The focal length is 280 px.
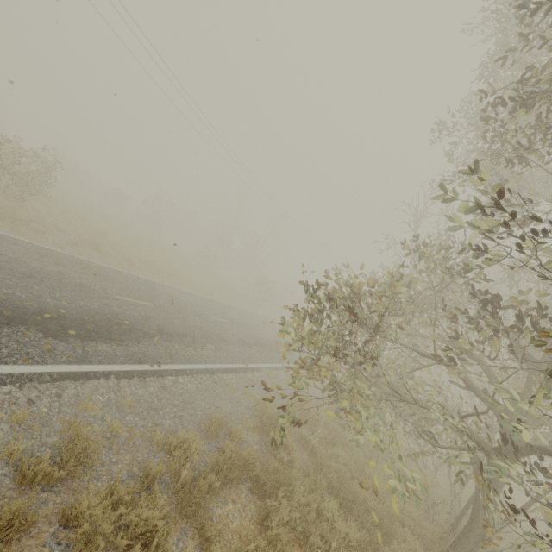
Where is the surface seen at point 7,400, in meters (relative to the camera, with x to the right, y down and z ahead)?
(-4.03, 1.87, 4.14)

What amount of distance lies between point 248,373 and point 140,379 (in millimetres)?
4733

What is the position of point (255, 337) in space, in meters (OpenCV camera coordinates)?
(-1.10, 3.36, 15.03)

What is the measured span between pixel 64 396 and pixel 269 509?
13.5 ft

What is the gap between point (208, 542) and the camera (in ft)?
12.9

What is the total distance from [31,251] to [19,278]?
105 inches

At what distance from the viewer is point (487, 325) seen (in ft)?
15.9

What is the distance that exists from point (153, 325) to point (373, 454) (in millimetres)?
9130

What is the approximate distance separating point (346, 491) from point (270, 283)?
2276 cm

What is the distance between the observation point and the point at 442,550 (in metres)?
6.61

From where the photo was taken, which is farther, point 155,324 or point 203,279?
point 203,279

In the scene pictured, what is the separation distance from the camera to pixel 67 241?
12.8 meters

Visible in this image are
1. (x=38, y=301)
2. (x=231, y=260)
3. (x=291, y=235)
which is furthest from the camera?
(x=291, y=235)

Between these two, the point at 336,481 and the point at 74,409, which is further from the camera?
the point at 336,481

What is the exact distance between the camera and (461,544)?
618cm

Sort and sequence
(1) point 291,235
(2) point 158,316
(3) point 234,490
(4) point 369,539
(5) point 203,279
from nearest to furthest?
(3) point 234,490 → (4) point 369,539 → (2) point 158,316 → (5) point 203,279 → (1) point 291,235

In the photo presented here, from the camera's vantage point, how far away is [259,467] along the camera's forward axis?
5.62 meters

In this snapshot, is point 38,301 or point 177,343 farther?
point 177,343

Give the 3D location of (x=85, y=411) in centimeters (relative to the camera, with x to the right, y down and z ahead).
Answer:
(-329, 235, 478)

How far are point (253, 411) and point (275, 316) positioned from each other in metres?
20.2

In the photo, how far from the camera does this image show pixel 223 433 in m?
6.38

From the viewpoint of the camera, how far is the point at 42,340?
18.0 feet
